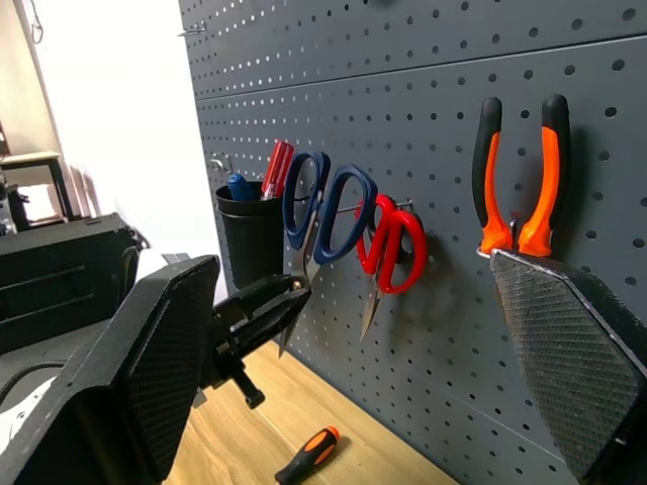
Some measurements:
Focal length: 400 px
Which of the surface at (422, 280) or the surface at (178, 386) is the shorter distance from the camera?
the surface at (178, 386)
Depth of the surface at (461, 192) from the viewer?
around 12.5 in
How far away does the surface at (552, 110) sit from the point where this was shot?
around 8.9 in
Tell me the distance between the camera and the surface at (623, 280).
around 9.6 in
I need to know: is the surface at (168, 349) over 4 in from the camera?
no
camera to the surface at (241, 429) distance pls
around 19.5 in
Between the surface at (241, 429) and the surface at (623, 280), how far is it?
around 17.1 in
